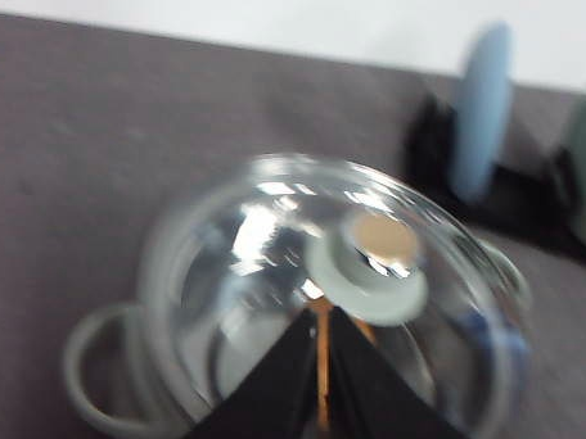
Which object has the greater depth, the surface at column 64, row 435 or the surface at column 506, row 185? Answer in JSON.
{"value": "surface at column 506, row 185"}

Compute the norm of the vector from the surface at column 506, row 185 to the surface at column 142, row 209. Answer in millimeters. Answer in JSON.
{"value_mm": 449}

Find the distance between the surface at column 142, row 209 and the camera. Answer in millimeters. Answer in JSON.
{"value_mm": 547}

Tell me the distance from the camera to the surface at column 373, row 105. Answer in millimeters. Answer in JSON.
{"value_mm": 786}

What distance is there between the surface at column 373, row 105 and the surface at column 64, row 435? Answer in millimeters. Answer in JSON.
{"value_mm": 550}

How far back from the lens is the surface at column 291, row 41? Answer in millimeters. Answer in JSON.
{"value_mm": 813}

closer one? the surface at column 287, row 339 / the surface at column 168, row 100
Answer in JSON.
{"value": "surface at column 287, row 339"}

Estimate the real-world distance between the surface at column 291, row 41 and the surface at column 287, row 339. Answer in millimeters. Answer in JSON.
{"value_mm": 752}

